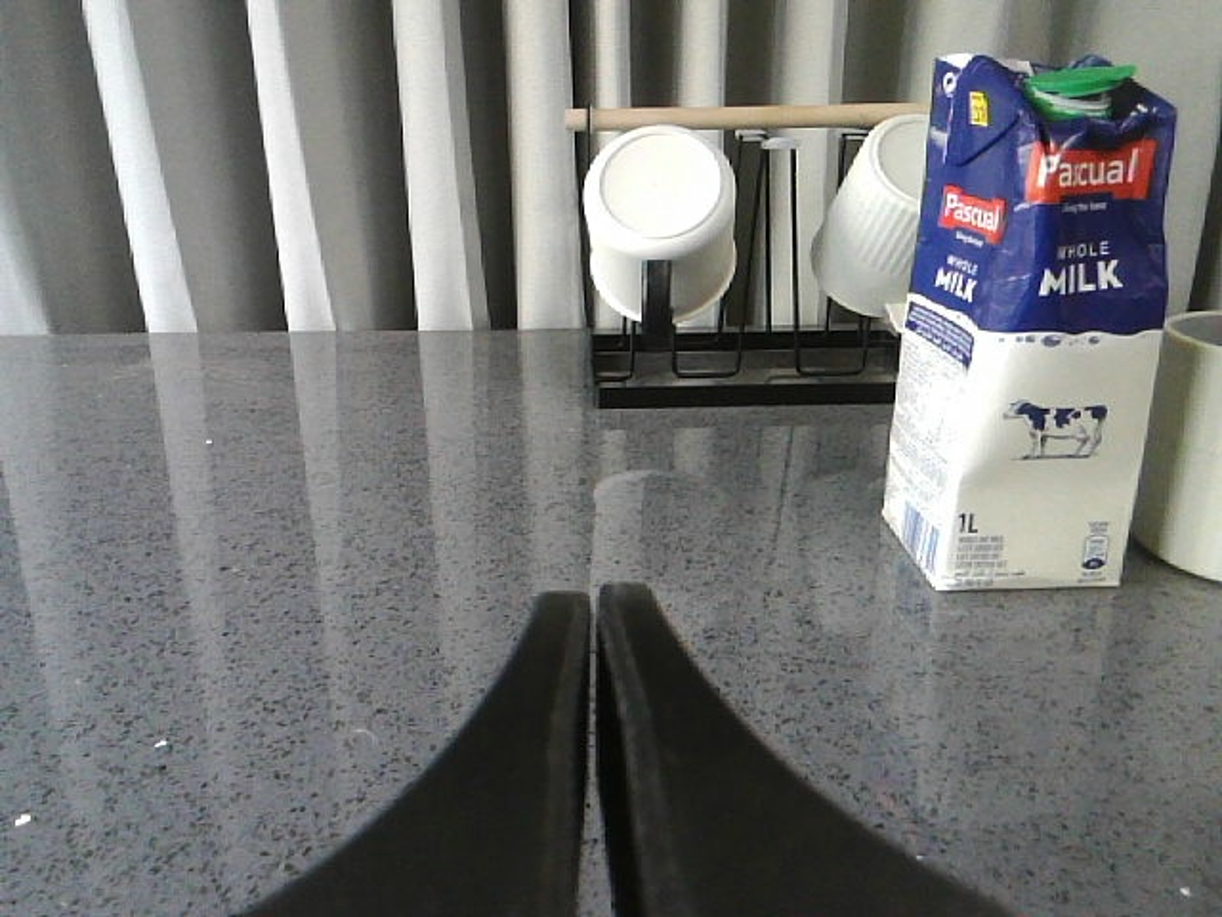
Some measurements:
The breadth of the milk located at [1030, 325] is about 9.7 centimetres.
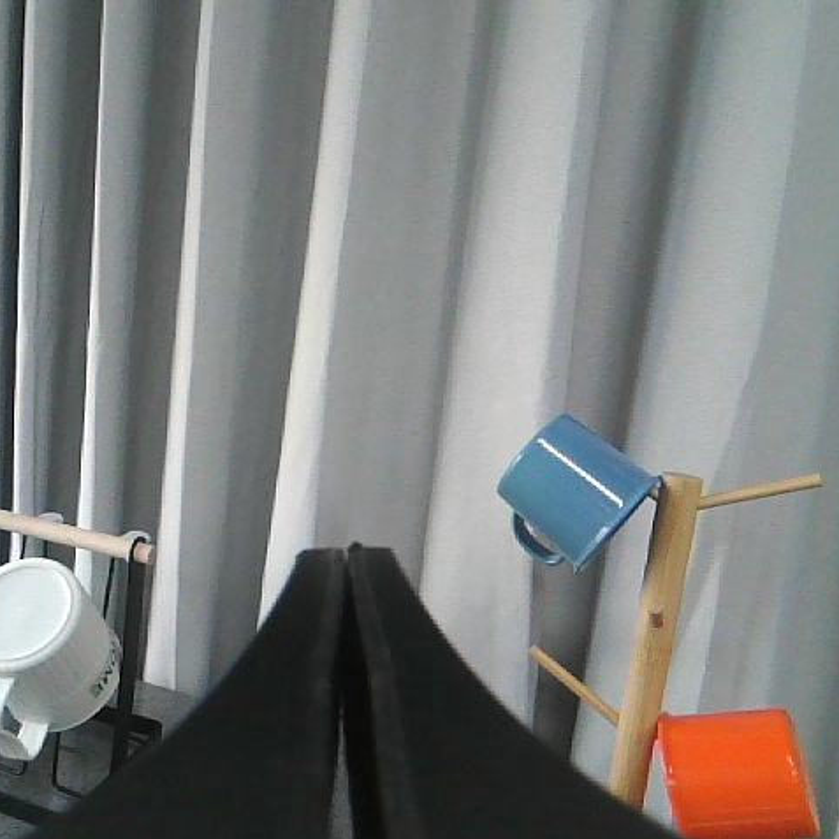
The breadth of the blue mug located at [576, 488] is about 7.0 centimetres.
